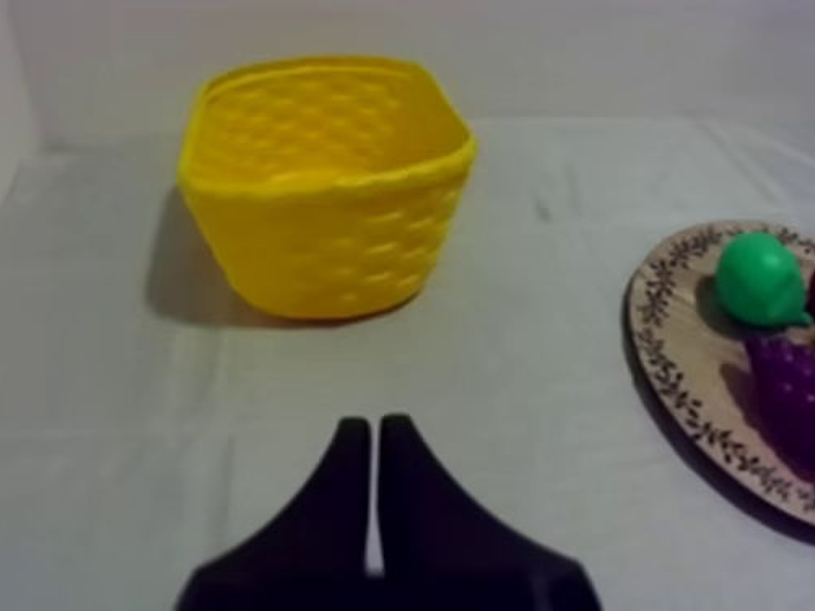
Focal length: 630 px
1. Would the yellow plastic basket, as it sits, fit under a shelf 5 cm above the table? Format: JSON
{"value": false}
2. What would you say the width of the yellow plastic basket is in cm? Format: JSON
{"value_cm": 17.0}
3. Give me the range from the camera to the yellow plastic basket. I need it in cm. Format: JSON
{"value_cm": 34.4}
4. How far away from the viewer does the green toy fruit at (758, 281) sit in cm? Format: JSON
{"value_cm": 37.2}
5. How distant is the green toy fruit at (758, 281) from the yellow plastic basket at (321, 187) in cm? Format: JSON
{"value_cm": 30.4}
